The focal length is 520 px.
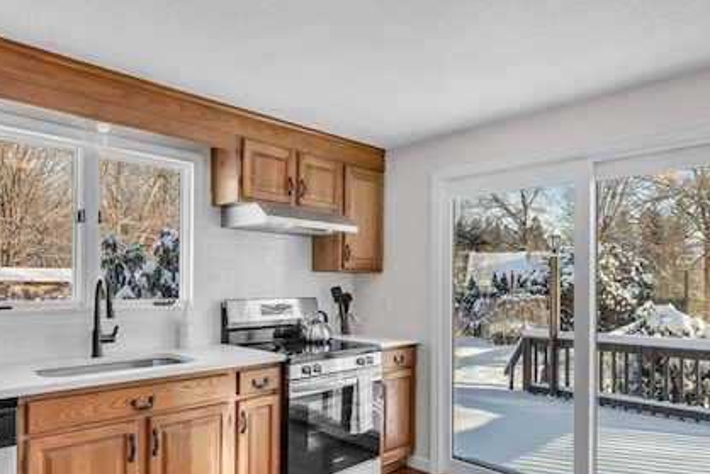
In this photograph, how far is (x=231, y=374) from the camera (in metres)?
2.61

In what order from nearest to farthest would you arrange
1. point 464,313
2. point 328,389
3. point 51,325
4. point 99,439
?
point 99,439 → point 51,325 → point 328,389 → point 464,313

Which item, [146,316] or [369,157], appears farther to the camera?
[369,157]

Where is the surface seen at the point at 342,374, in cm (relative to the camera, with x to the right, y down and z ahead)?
(-8, 84, 309)

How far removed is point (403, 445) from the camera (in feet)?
12.0

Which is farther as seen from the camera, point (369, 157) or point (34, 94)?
point (369, 157)

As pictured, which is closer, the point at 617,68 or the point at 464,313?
the point at 617,68

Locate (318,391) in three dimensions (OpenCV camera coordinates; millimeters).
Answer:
(-217, 903, 2950)

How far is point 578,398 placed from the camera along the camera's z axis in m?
3.05

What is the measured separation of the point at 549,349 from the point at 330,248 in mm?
1617

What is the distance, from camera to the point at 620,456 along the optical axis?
116 inches

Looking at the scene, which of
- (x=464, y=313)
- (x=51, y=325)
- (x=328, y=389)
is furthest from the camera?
(x=464, y=313)

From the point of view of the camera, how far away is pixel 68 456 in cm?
198

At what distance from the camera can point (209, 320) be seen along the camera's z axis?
327cm

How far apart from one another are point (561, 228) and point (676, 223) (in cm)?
58

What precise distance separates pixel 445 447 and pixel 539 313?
3.80 ft

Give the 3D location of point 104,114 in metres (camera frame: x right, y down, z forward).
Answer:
(-1.24, -0.60, 2.54)

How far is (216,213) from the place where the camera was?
3359mm

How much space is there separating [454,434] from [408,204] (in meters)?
1.69

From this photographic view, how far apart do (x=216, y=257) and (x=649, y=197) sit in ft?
8.34

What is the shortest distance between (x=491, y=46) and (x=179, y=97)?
1.61m

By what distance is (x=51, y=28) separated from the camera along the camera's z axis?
2.11m

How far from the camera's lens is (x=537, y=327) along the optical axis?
3305 millimetres
